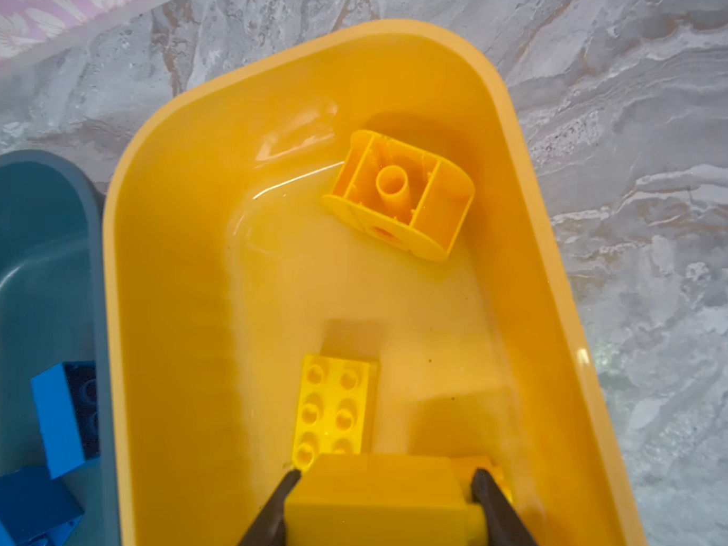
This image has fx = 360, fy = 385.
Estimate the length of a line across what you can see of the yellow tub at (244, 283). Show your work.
Actual size ≈ 16.3 cm
Edges: (110, 341), (575, 312)
Size in the image = √((575 − 110)² + (341 − 312)²) = 466 px
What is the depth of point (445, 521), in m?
0.071
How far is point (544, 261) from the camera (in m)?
0.110
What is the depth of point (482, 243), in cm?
17.3
